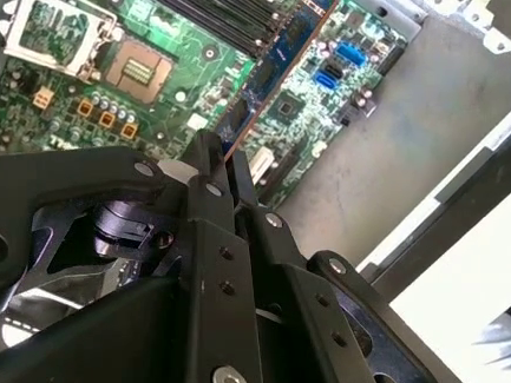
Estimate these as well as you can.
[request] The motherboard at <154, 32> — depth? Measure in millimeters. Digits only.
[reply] 327
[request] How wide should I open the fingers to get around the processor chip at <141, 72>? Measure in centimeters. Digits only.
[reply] 3.9
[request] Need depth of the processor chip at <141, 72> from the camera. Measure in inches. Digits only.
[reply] 13.4
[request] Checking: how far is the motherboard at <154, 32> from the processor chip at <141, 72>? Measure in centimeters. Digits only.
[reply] 3.1
